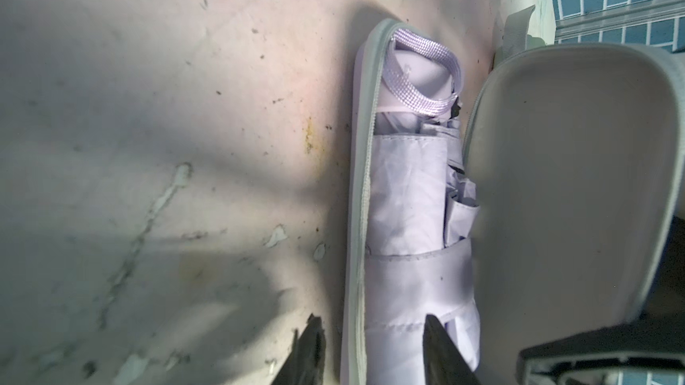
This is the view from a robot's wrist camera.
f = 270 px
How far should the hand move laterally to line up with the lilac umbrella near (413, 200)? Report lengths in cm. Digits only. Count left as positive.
-1.7
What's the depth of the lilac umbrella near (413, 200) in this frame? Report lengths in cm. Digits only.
11.5
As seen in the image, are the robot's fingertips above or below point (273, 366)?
above
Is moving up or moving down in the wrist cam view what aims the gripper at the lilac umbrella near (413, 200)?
up
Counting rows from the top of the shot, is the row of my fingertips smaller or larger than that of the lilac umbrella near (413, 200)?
larger
